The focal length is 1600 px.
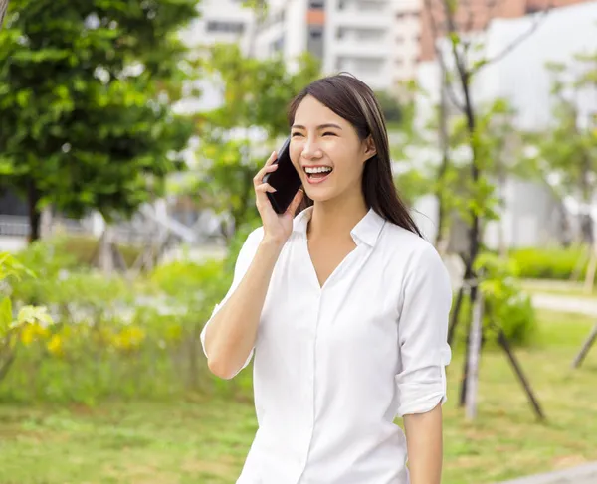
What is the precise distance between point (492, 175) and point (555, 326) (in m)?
35.9

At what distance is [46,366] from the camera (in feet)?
36.7

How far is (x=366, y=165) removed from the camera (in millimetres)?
3249

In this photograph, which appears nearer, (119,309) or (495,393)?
(119,309)

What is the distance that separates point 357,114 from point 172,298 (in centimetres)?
914

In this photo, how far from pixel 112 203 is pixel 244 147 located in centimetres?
412

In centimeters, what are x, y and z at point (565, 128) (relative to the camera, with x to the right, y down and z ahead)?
(792, -336, 4746)

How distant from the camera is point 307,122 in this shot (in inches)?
122

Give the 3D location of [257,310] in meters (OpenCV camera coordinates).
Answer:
(-0.08, 0.13, 3.06)

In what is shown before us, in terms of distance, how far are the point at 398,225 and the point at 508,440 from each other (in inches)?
307

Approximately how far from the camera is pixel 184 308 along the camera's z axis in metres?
12.1

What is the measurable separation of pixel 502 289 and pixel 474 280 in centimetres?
40

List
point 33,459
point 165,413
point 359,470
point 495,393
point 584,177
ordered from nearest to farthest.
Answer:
1. point 359,470
2. point 33,459
3. point 165,413
4. point 495,393
5. point 584,177

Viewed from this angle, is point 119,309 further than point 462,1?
No

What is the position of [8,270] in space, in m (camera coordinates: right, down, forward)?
(-0.82, 0.08, 4.52)

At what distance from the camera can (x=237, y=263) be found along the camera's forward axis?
10.7 feet

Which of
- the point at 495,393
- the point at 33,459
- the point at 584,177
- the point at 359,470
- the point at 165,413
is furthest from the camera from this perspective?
the point at 584,177

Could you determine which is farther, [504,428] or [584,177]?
[584,177]

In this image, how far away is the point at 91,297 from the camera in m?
11.4

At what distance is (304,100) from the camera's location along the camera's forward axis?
3126 mm

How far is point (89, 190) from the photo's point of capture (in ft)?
48.4

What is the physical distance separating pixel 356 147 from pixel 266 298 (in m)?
0.34

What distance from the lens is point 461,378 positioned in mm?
13363
